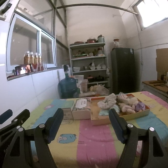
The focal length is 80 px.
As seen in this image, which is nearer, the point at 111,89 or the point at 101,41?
the point at 101,41

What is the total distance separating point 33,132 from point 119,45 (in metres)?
2.534

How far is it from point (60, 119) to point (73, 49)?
244.2 centimetres

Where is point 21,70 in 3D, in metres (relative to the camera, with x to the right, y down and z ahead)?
(-0.463, -0.109, 0.453)

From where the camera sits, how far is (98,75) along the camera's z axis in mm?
2350

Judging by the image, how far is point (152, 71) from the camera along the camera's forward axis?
4.300 ft

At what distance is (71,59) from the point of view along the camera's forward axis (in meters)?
2.028

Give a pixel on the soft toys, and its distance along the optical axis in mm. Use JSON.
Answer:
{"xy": [124, 104], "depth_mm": 359}

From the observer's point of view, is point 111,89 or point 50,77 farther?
point 111,89

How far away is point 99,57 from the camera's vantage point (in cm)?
219.0

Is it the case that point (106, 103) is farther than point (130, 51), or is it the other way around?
point (130, 51)

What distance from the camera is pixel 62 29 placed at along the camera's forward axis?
1.869 metres

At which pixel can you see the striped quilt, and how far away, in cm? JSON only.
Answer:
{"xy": [95, 135], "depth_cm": 25.2}

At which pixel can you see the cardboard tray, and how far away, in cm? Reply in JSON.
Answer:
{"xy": [101, 121], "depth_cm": 30.0}

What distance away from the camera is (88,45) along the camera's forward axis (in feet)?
6.842

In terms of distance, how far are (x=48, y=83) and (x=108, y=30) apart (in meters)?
2.510

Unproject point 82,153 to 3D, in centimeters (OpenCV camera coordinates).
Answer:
(-0.8, 21.5, 17.8)

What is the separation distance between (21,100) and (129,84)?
226.4 centimetres

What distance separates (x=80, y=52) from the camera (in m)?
2.321

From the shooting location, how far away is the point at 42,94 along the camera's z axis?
2.326 ft
